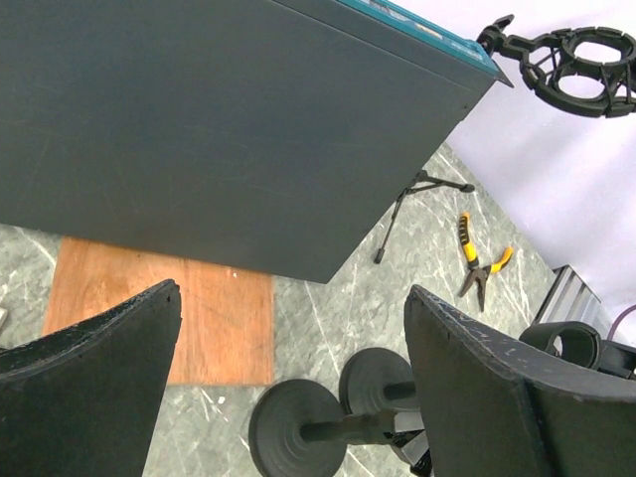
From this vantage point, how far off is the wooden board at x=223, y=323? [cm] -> 44.9 cm
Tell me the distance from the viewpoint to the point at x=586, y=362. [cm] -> 33.6 cm
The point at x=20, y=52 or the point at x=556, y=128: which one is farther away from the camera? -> The point at x=556, y=128
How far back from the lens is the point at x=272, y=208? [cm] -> 40.2 cm
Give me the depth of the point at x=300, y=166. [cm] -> 36.7 cm
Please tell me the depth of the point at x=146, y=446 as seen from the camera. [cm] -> 11.7 cm
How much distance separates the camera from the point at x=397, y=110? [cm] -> 33.4 cm
